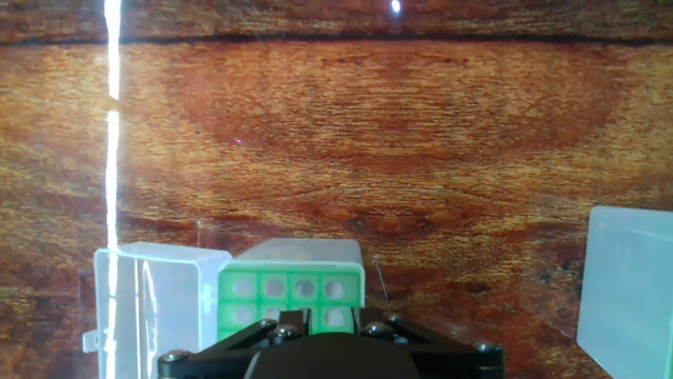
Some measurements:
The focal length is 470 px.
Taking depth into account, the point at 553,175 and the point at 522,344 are 14.5 centimeters apart.
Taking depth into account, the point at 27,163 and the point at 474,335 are 41.4 centimeters apart.
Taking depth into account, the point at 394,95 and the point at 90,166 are 27.0 centimeters apart.
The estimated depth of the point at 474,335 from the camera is 40.4 centimeters.
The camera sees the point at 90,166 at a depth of 41.5 centimeters.
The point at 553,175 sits 39.7 centimeters from the camera.
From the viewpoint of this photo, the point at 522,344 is 40.3 centimeters away.
